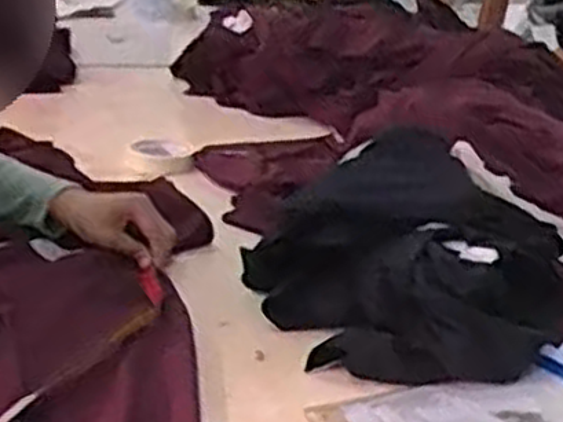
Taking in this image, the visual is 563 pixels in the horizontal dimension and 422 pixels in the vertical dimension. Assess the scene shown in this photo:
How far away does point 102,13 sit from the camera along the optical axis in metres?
2.476

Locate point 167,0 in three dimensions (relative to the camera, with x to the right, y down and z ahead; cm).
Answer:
(-27.9, -52.2, 251.5)

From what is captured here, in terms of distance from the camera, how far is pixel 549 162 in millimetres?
1235

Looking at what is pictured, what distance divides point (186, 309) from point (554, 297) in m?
0.359

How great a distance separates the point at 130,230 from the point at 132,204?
2.8 cm

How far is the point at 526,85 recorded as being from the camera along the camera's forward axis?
1.592 meters

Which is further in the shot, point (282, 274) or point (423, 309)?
point (282, 274)

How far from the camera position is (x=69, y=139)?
65.31 inches

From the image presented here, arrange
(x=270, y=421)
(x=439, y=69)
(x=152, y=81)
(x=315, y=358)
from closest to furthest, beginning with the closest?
(x=270, y=421)
(x=315, y=358)
(x=439, y=69)
(x=152, y=81)

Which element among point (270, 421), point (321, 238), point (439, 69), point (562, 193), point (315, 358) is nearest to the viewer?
point (270, 421)

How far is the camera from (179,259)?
1.096 m

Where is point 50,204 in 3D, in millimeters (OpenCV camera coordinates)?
(-241, -6, 1062)

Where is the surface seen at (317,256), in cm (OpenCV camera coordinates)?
(3.5, 4.4, 95.3)

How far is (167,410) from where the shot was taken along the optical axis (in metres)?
0.793

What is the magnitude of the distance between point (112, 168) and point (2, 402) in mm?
613

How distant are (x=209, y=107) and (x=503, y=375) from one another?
3.200 feet

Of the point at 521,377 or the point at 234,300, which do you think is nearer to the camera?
the point at 521,377

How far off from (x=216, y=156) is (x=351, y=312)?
0.504 m

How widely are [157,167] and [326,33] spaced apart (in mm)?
409

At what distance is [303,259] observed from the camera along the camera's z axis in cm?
96.3

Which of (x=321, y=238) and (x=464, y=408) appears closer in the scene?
(x=464, y=408)

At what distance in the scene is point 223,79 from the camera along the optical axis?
1677mm

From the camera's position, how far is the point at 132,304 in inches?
38.77
